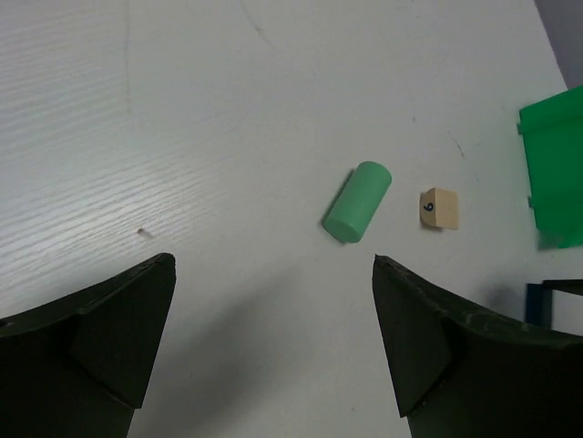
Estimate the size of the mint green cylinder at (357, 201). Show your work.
Actual size ~ 6.7 cm
Opposite edges: (337, 239), (378, 163)
Size in the image = sqrt((378 - 337)**2 + (239 - 163)**2) = 86 px
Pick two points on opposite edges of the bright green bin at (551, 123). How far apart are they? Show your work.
Actual size ~ 16.5 cm
Opposite edges: (550, 98), (550, 238)
Size in the image = 238 - 98 = 140 px
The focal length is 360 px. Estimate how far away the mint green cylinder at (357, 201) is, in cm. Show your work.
Depth = focal length * actual size / size in the image = 360 * 6.7 / 86 = 28.0 cm
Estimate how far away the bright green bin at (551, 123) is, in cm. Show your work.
Depth = focal length * actual size / size in the image = 360 * 16.5 / 140 = 42.4 cm
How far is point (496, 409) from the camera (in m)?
0.064
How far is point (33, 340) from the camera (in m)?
0.067
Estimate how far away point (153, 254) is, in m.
0.215
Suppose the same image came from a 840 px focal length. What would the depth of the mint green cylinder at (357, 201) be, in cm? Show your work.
Depth = focal length * actual size / size in the image = 840 * 6.7 / 86 = 65.4 cm
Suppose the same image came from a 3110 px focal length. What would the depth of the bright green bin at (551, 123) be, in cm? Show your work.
Depth = focal length * actual size / size in the image = 3110 * 16.5 / 140 = 366.5 cm
